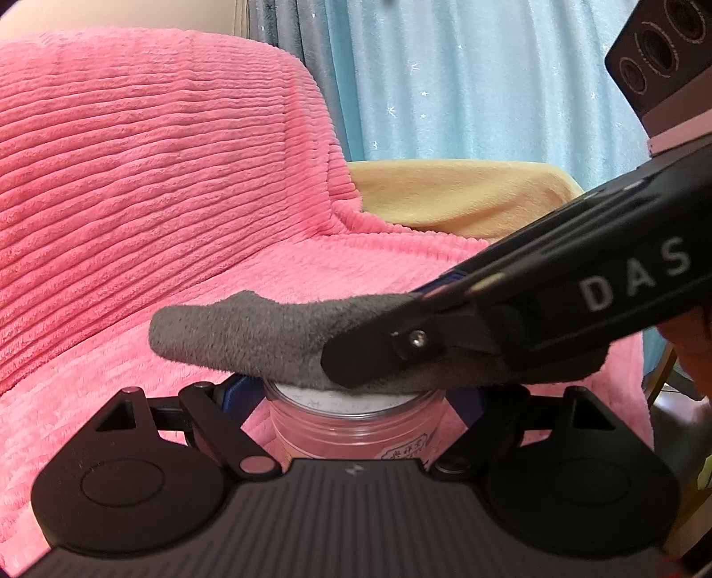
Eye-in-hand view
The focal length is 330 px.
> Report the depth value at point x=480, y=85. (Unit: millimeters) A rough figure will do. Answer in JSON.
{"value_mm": 629}
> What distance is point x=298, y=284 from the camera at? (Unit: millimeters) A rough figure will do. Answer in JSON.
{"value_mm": 429}
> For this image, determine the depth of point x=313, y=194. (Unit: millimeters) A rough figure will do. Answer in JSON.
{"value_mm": 615}
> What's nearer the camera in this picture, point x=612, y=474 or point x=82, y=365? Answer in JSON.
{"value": "point x=612, y=474"}
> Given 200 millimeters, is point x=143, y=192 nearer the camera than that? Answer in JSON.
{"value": false}
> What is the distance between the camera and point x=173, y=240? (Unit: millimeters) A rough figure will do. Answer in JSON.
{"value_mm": 386}
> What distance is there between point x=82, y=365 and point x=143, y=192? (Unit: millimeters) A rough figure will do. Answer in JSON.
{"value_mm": 214}
